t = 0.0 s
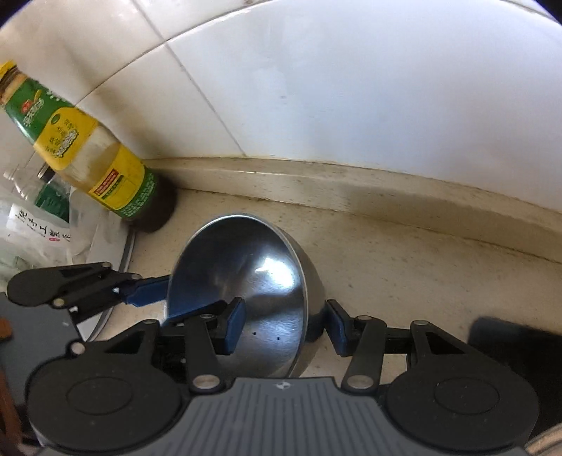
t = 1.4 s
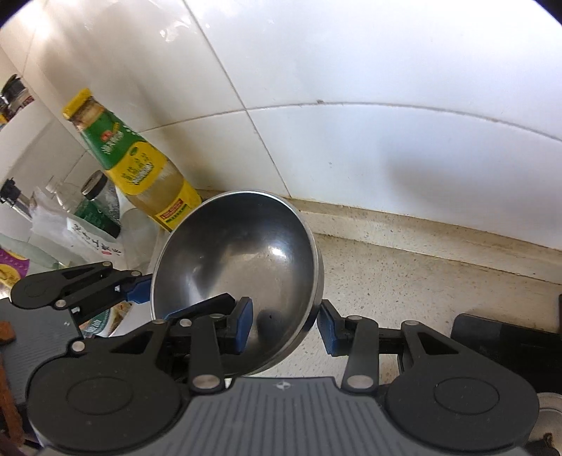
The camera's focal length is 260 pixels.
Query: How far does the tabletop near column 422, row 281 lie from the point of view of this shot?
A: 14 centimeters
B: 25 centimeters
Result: B
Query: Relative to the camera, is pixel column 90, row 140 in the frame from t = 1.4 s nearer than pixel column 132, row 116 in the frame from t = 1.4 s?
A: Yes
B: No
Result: A
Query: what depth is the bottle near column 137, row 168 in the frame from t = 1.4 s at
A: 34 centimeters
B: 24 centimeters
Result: B
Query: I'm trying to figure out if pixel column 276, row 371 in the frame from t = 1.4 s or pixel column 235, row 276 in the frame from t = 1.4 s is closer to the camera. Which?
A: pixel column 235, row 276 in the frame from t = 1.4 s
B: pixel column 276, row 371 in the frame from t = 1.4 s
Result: A
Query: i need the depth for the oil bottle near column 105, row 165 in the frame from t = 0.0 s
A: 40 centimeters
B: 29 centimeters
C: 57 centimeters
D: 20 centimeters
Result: D
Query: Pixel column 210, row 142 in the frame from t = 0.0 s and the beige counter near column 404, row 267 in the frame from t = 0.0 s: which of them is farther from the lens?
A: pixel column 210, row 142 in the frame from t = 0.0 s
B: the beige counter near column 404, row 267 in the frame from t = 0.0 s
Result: A
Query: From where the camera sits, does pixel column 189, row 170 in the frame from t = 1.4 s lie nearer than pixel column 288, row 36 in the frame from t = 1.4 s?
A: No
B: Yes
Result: A
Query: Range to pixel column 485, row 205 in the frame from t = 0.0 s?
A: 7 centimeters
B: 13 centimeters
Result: B
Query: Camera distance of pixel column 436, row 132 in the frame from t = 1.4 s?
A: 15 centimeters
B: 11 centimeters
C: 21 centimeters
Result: A
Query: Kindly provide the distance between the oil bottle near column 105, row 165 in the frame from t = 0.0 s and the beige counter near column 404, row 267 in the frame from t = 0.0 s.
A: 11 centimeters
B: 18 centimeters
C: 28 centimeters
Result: C
